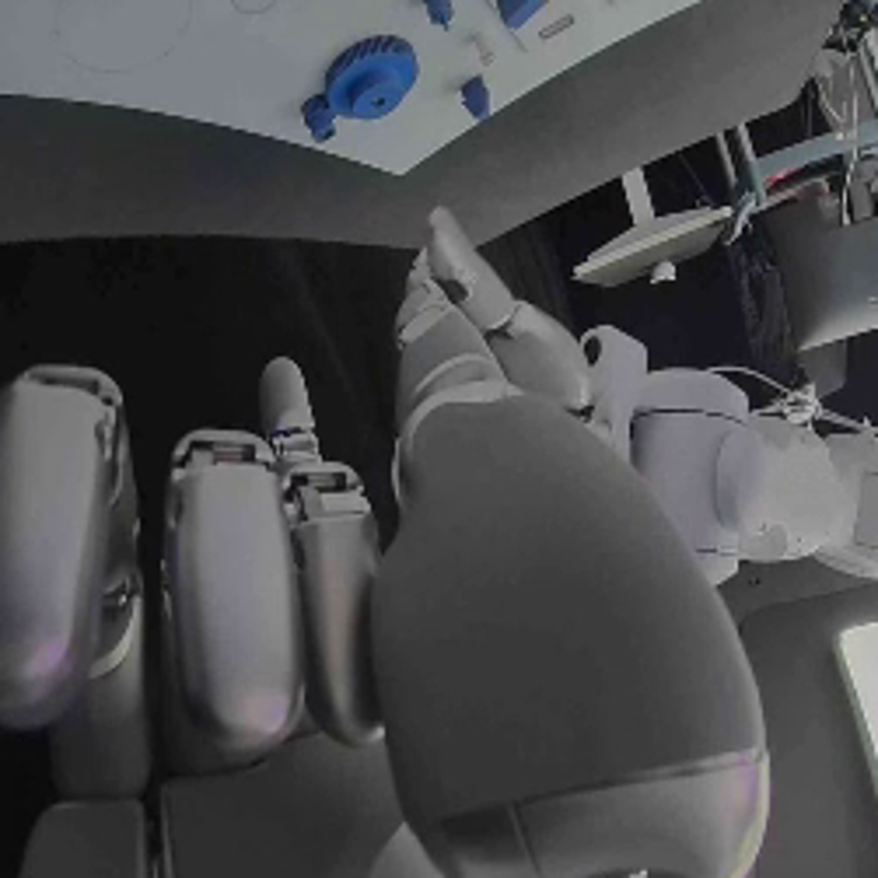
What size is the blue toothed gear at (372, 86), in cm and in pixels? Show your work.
True size ≈ 4.2 cm
Opposite edges: (372, 40), (372, 117)
Size in the image = 117 - 40 = 77 px
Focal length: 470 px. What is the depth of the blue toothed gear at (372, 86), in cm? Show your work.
Depth = focal length * true size / size in the image = 470 * 4.2 / 77 = 25.6 cm
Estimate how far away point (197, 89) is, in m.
0.219
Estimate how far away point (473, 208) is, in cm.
61.7
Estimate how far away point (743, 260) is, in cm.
198.9
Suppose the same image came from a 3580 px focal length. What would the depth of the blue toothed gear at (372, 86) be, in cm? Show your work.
Depth = focal length * true size / size in the image = 3580 * 4.2 / 77 = 195.3 cm
